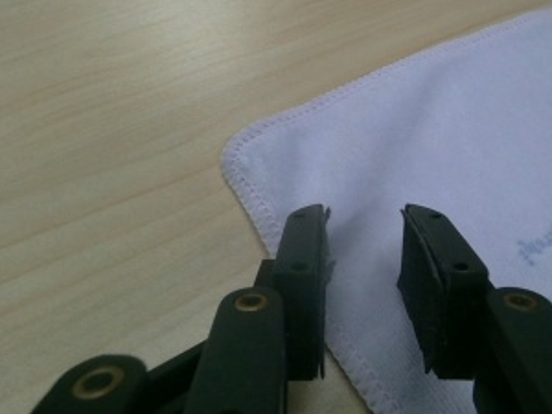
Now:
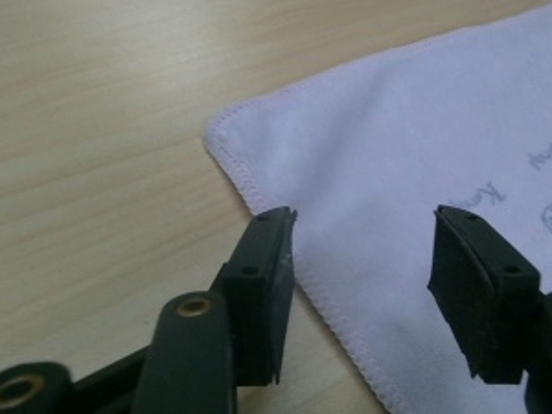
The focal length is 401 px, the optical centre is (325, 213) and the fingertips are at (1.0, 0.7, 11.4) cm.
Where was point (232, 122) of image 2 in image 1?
[256, 145]
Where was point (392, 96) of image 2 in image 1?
[446, 105]
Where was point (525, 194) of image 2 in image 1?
out of view
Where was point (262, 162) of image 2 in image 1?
[289, 199]
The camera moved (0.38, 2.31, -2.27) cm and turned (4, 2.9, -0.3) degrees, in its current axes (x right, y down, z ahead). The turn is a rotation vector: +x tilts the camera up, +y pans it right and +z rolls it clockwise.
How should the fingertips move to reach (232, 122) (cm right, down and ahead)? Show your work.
Same point in image 1: (256, 145)
Lens distortion: small
Without the rotation = (256, 145) rotated by (-4, -2.9, 0.3) degrees = (236, 173)
Disparity in y = 173 - 122 = 51 px
Pixels from centre = 173 - 213 = -40 px
Depth = (focal length × move down - pixels from centre × move ahead) / disparity = (401 × 2.31 - (-40) × (-2.27)) / 51 = (926.31 - 90.8) / 51 = 835.51 / 51 = 16.4 cm
Right of the camera = (x - centre x) × depth / focal length = (232 - 325) × 16.4 / 401 = -3.8 cm
Down from the camera = (y - centre y) × depth / focal length = (122 - 213) × 16.4 / 401 = -3.7 cm
Offset = (right, down, depth) - fingertips = (-3.8, -3.7, 16.4) - (1.0, 0.7, 11.4) = (-4.8, -4.4, 5.0) cm
Between the fingers? no
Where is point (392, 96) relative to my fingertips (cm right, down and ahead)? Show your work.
Same point in image 1: (446, 105)
Lens distortion: small
Without the rotation = (446, 105) rotated by (-4, -2.9, 0.3) degrees = (423, 136)
Disparity in y = 136 - 96 = 40 px
Pixels from centre = 136 - 213 = -77 px
Depth = (focal length × move down - pixels from centre × move ahead) / disparity = (401 × 2.31 - (-77) × (-2.27)) / 40 = (926.31 - 174.79) / 40 = 751.52 / 40 = 18.8 cm
Right of the camera = (x - centre x) × depth / focal length = (392 - 325) × 18.8 / 401 = 3.1 cm
Down from the camera = (y - centre y) × depth / focal length = (96 - 213) × 18.8 / 401 = -5.5 cm
Offset = (right, down, depth) - fingertips = (3.1, -5.5, 18.8) - (1.0, 0.7, 11.4) = (2.1, -6.2, 7.4) cm
Between the fingers? no
